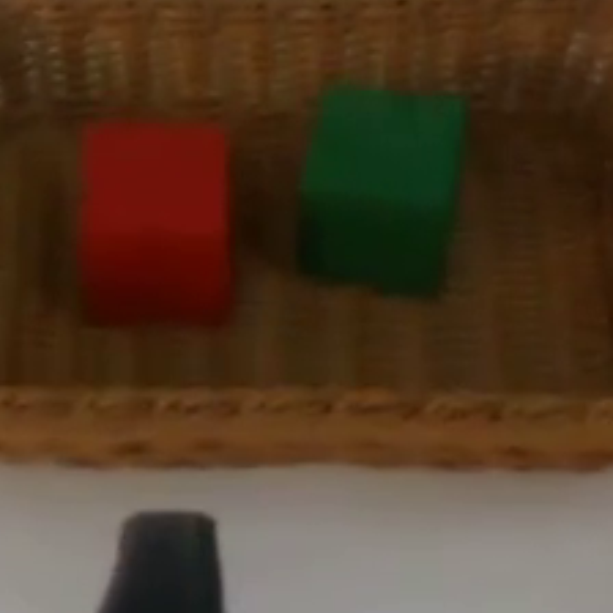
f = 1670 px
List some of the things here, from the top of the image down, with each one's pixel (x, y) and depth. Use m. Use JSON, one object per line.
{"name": "green block", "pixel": [379, 192], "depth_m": 0.537}
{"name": "red block", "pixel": [154, 242], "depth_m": 0.536}

